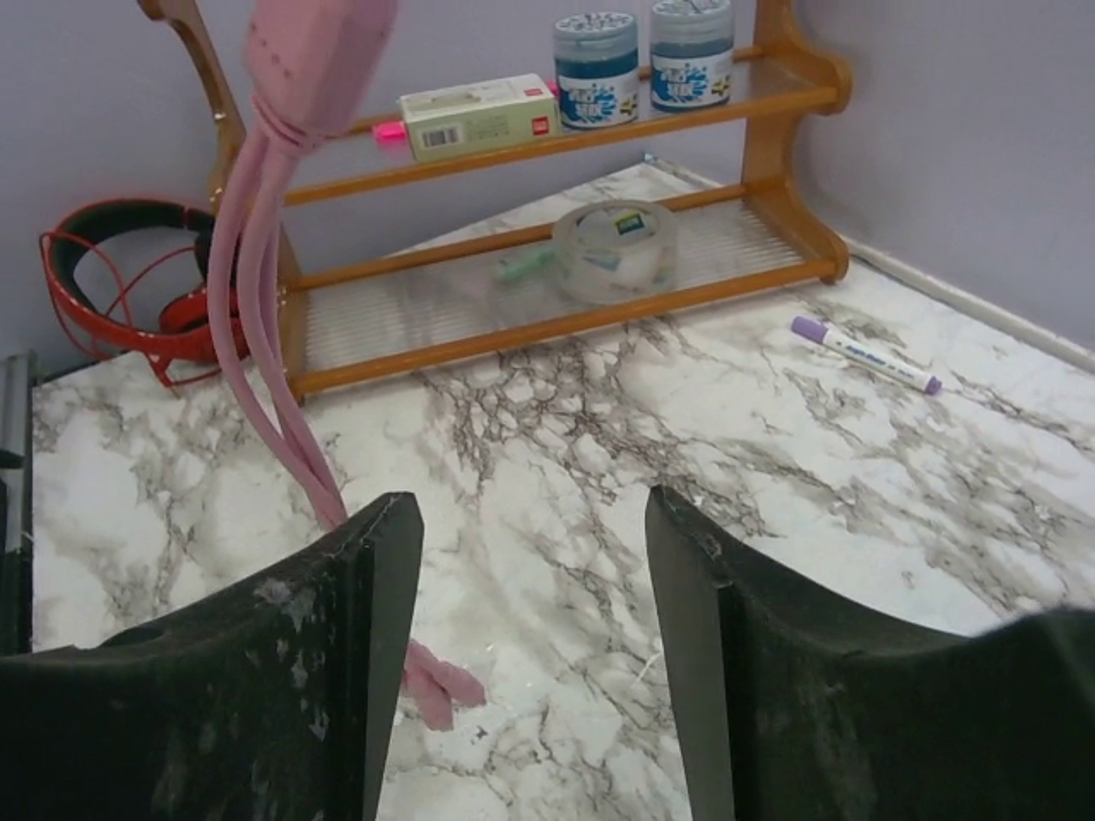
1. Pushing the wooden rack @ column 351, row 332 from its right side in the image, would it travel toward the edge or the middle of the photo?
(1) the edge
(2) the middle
1
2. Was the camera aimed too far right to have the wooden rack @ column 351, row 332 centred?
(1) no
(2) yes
2
